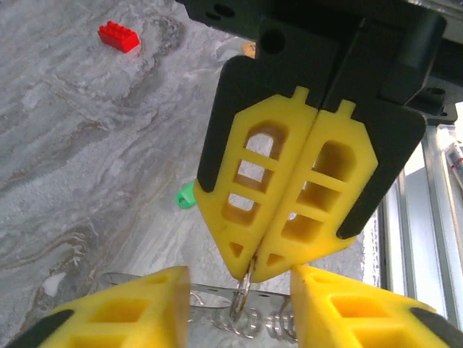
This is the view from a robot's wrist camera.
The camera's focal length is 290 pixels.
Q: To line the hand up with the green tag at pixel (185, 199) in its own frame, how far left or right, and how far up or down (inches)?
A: It's 2.2 inches to the left and 3.2 inches down.
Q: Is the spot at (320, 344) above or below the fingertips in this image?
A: The spot at (320, 344) appears below the fingertips in the image.
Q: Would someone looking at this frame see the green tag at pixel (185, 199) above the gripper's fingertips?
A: Yes.
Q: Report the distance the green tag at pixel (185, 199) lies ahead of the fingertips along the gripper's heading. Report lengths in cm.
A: 18.8 centimetres along the approach axis.
